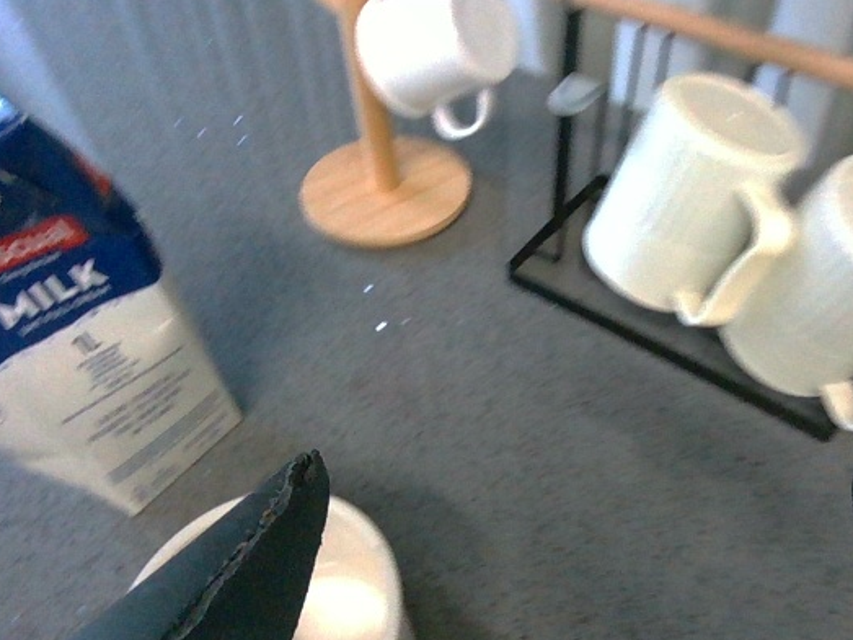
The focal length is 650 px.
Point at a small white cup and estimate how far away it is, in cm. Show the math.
Position in the image: (692, 221)
Endpoints: (650, 308), (760, 95)
Size in the image = √((760 - 650)² + (308 - 95)²) = 240 px
Real size ≈ 12.0 cm
Depth = focal length · real size / size in the image = 650 · 12.0 / 240 = 32.5 cm
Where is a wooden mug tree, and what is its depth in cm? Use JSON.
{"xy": [384, 190], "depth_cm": 50.1}
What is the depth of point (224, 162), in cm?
54.7
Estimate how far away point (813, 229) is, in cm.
27.1
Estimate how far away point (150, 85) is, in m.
0.634
